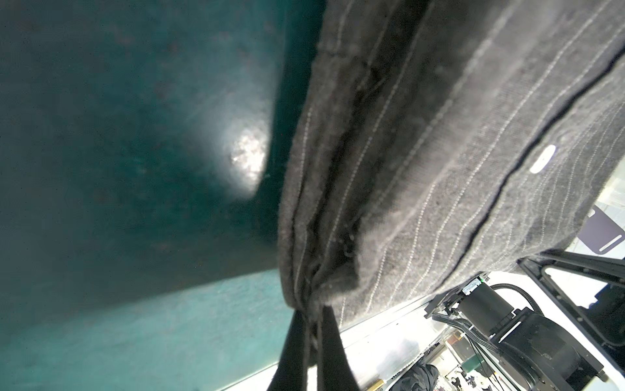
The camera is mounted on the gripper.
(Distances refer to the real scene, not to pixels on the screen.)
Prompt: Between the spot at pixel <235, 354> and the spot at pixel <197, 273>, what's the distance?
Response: 7.7cm

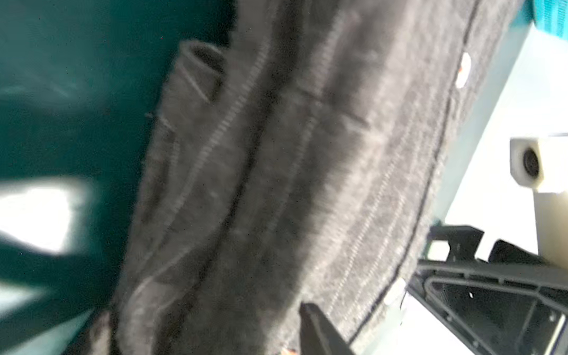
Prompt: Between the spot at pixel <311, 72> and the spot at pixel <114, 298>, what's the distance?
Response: 7.7cm

